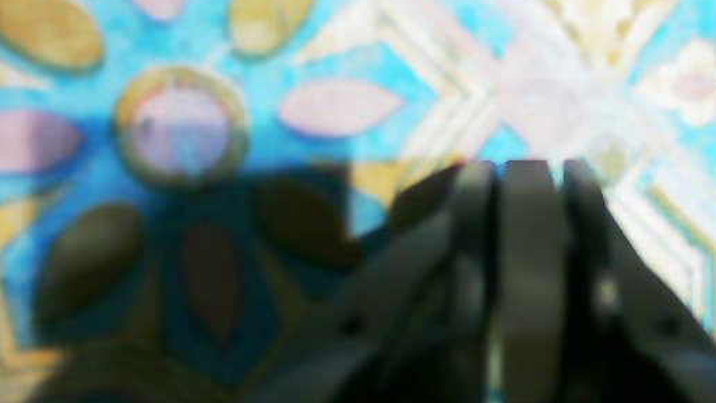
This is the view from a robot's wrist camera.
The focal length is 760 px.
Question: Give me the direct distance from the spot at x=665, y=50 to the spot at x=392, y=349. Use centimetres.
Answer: ~6.8 cm.

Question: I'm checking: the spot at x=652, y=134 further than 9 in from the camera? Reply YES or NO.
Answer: NO.

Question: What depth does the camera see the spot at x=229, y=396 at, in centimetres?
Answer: ~11.9 cm.

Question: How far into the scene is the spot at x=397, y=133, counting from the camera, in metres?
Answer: ~0.114 m.

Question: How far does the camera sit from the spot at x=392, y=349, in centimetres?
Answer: ~8.1 cm.

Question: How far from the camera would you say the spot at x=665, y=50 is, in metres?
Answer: ~0.114 m.

